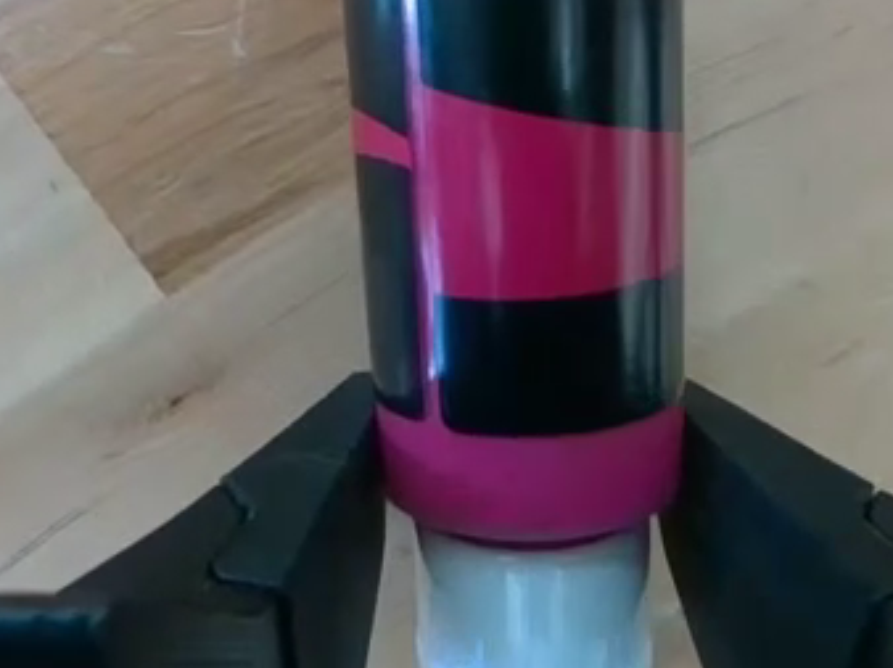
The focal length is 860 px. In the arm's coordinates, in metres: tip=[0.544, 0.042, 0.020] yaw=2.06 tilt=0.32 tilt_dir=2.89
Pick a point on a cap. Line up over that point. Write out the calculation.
Cap: at (535, 634)
Where the gripper would land: (517, 425)
Gap right in the picture ≈ -0.006 m (as if seen from straight overhead; perspective puts the point's pixel right of the landing spot)
Gap up in the picture ≈ -0.013 m
Picture right, in the arm's axes = (cos(yaw), sin(yaw)) = (cos(2.06), sin(2.06)) = (-0.470, 0.883)
Picture up, in the arm's axes = (-sin(yaw), cos(yaw)) = (-0.883, -0.470)
Move = gap right × picture right + gap up × picture up = -0.006 × (-0.470, 0.883) + (-0.013) × (-0.883, -0.470) = (0.014, 0.001) m
New position = tip + move = (0.544, 0.042) + (0.014, 0.001) = (0.558, 0.043) m
Length of the move = √(0.014² + 0.001²) = 0.014 m
Lined up before moving (within 0.02 m)? 0.014 < 0.02, so yes
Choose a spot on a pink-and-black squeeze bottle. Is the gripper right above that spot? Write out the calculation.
Pink-and-black squeeze bottle: at (513, 167)
Where the gripper would land: (517, 425)
Gap right in the picture ≈ -0.010 m
Gap up in the picture ≈ 0.032 m
Picture right, in the arm's axes = (cos(yaw), sin(yaw)) = (cos(2.06), sin(2.06)) = (-0.470, 0.883)
Picture up, in the arm's axes = (-sin(yaw), cos(yaw)) = (-0.883, -0.470)
Move = gap right × picture right + gap up × picture up = -0.010 × (-0.470, 0.883) + 0.032 × (-0.883, -0.470) = (-0.024, -0.024) m
New position = tip + move = (0.544, 0.042) + (-0.024, -0.024) = (0.520, 0.018) m
Length of the move = √((-0.024)² + (-0.024)²) = 0.034 m
Lined up (within 0.02 m)? 0.034 ≥ 0.02, so no
